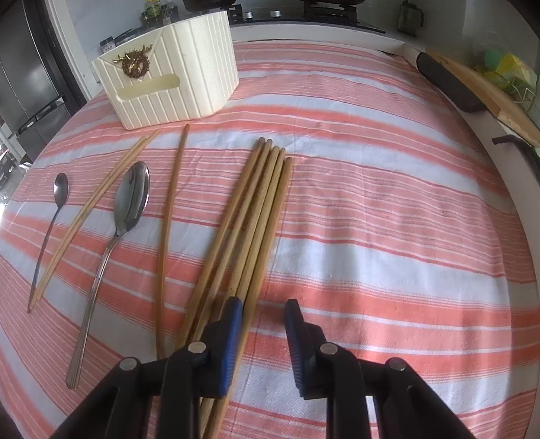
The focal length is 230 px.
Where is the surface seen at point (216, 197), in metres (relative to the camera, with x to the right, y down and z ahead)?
(-0.041, -0.018, 0.174)

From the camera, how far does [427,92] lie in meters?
0.29

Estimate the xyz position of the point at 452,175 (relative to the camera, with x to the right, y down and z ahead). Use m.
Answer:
(0.186, -0.051, 0.176)

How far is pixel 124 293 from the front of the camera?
0.437ft

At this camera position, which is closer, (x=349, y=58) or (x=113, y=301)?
(x=113, y=301)

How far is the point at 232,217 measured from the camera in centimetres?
16.2

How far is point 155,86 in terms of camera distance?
0.678ft

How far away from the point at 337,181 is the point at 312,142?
0.173 ft

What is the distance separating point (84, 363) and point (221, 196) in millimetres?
173

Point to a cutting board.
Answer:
(489, 98)

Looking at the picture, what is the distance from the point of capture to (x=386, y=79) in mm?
305

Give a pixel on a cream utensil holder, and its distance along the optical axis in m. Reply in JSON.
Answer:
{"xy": [169, 83], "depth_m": 0.205}

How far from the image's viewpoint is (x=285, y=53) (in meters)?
0.39

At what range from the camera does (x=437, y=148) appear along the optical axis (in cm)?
19.9

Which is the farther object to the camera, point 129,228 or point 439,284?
point 129,228

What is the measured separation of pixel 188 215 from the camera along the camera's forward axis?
167mm

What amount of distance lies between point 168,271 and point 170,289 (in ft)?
0.04

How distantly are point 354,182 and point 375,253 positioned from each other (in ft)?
0.20

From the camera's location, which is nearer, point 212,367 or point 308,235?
point 212,367
